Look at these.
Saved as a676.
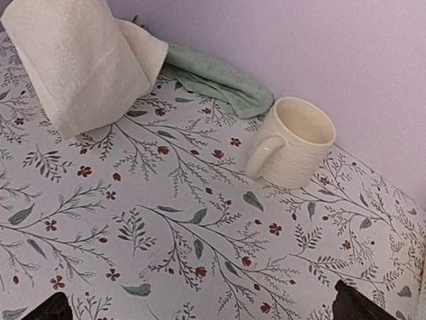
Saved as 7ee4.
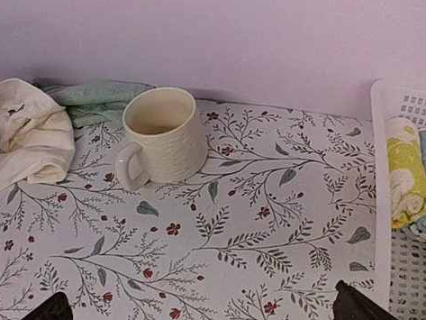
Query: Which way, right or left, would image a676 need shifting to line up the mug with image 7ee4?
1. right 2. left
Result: 2.
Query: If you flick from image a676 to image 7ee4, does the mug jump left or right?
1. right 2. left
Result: 2.
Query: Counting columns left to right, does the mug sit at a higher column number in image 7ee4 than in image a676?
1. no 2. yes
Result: 1.
